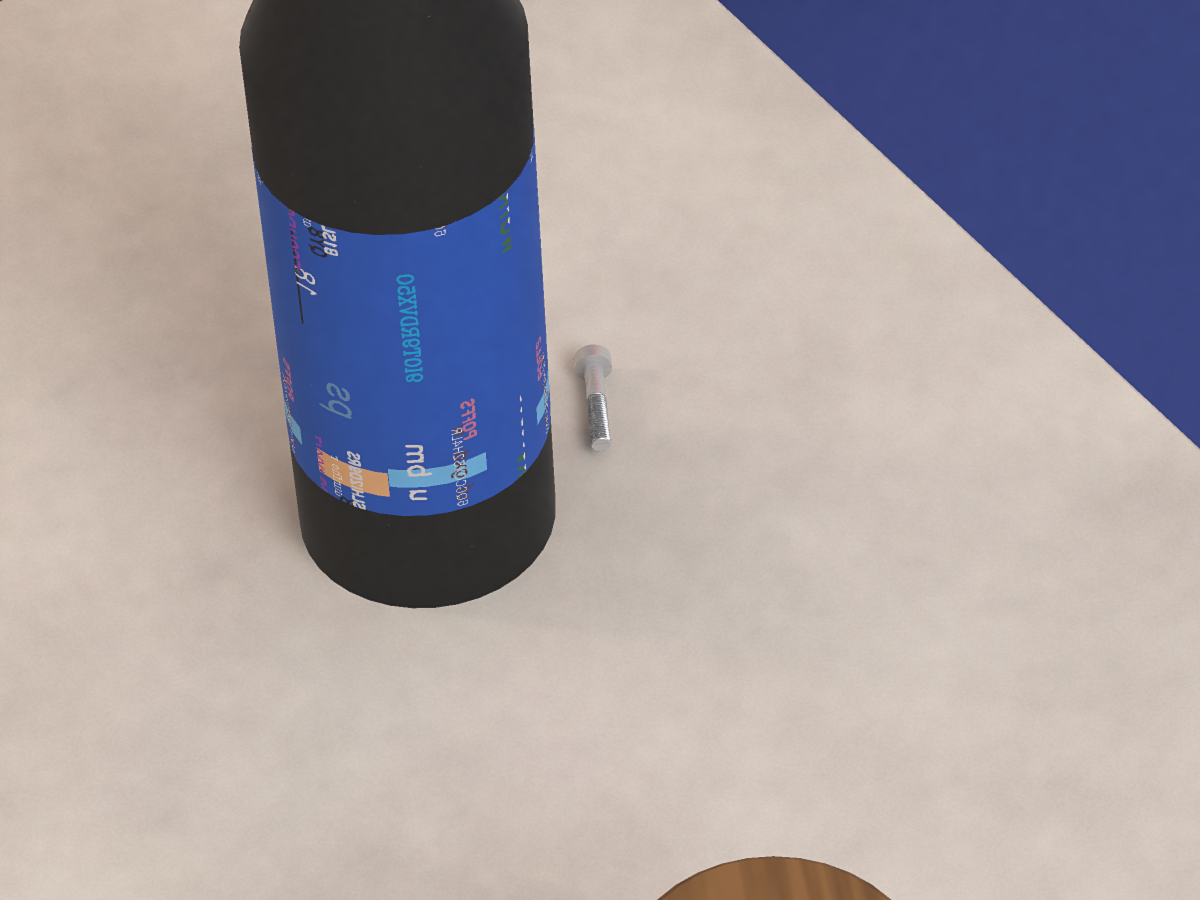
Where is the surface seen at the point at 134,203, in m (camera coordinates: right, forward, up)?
(-0.149, 1.305, 0.079)

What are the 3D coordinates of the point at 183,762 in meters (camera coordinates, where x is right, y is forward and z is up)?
(-0.117, 1.148, -0.088)

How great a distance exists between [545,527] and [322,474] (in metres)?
0.07

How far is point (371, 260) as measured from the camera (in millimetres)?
1082

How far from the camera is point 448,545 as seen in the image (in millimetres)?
1166

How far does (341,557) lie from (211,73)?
0.766 feet

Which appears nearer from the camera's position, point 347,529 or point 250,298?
point 347,529

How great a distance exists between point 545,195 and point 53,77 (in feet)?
0.57

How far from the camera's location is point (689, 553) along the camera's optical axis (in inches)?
47.08

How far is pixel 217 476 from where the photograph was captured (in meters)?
1.22

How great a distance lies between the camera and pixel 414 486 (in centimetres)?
114.6

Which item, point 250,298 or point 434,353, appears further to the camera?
point 250,298

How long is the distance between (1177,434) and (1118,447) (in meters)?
0.02

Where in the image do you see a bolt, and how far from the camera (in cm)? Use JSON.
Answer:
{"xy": [594, 374], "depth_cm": 123.5}

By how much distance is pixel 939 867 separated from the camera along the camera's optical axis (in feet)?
3.66

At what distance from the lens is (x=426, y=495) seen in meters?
1.15

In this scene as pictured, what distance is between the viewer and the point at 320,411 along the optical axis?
113.7cm
